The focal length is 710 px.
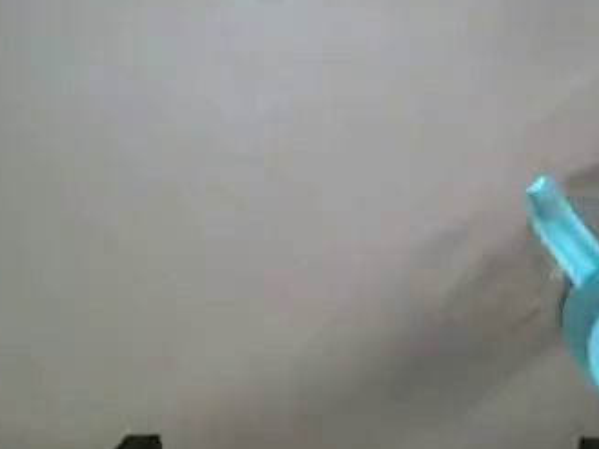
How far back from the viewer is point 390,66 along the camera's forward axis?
47.2 cm

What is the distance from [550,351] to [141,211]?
315 millimetres

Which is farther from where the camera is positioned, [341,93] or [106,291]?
[106,291]

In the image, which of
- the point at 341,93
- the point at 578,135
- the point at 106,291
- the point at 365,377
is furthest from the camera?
the point at 106,291

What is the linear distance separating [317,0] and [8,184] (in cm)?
27.4

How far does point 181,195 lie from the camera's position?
1.749ft

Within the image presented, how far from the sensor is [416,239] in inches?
19.35

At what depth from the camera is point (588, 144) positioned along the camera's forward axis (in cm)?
44.5

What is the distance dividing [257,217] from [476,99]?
0.177m

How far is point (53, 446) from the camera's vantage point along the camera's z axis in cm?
61.1

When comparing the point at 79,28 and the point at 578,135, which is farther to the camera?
the point at 79,28

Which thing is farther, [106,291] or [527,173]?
[106,291]

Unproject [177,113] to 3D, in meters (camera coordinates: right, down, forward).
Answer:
(-0.084, -0.079, 0.520)

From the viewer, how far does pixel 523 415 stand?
0.496m

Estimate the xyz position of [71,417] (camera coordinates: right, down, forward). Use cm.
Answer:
(-17.9, 15.5, 60.0)

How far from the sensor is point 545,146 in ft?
1.488

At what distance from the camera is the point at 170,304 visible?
55.4 cm

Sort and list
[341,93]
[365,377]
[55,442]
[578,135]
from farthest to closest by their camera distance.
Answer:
[55,442]
[365,377]
[341,93]
[578,135]

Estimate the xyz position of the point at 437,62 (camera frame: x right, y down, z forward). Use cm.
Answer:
(9.2, -10.8, 46.2)

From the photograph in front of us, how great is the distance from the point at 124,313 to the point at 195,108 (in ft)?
0.556

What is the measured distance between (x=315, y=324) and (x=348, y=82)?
0.581 feet

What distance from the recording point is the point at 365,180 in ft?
1.617

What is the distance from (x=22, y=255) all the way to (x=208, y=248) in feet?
0.494
